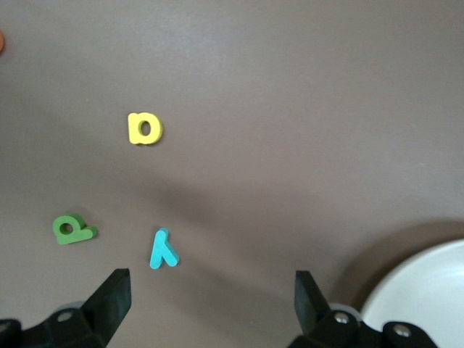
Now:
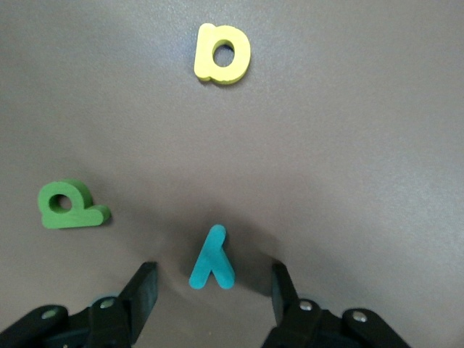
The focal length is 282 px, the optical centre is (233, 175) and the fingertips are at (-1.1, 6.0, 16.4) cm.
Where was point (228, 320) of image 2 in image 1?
[179, 285]
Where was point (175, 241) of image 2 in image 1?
[139, 241]
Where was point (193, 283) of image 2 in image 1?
[152, 266]
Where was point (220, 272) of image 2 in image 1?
[168, 256]
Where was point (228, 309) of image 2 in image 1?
[178, 279]
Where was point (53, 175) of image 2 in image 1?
[59, 212]
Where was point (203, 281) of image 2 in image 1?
[158, 264]
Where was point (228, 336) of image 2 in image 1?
[182, 296]
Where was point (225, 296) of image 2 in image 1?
[174, 270]
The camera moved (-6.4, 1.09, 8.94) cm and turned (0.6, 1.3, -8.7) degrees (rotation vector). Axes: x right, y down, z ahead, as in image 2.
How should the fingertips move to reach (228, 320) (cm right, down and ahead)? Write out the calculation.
Same point in image 1: (179, 285)
Lens distortion: small
With the camera's turn undone = (179, 285) rotated by (-0.6, -1.3, 8.7) degrees = (156, 279)
Shift in x = 156 - 228 = -72 px
Pixels from centre = 156 - 233 = -77 px
Depth = (focal length * move right - pixels from centre * move ahead) / shift = (282 * (-6.4) - (-77) * 8.94) / (-72) = (-1804.8 - (-688.38)) / (-72) = -1116.42 / (-72) = 15.5 cm
Right of the camera = (x - centre x) * depth / focal length = (228 - 233) * 15.5 / 282 = -0.3 cm
Down from the camera = (y - centre y) * depth / focal length = (320 - 175) * 15.5 / 282 = 8.0 cm
From the fingertips = (right, down, depth) - fingertips = (-0.3, 8.0, 15.5) - (-1.1, 6.0, 16.4) = (0.8, 2.0, -0.9) cm
Between the fingers? no
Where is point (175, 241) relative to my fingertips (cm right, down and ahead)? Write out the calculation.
Same point in image 1: (139, 241)
Lens distortion: small
With the camera's turn undone = (139, 241) rotated by (-0.6, -1.3, 8.7) degrees = (122, 229)
Shift in x = 122 - 175 = -53 px
Pixels from centre = 122 - 233 = -111 px
Depth = (focal length * move right - pixels from centre * move ahead) / shift = (282 * (-6.4) - (-111) * 8.94) / (-53) = (-1804.8 - (-992.34)) / (-53) = -812.46 / (-53) = 15.3 cm
Right of the camera = (x - centre x) * depth / focal length = (175 - 233) * 15.3 / 282 = -3.1 cm
Down from the camera = (y - centre y) * depth / focal length = (241 - 175) * 15.3 / 282 = 3.6 cm
From the fingertips = (right, down, depth) - fingertips = (-3.1, 3.6, 15.3) - (-1.1, 6.0, 16.4) = (-2.0, -2.4, -1.1) cm
Between the fingers? no
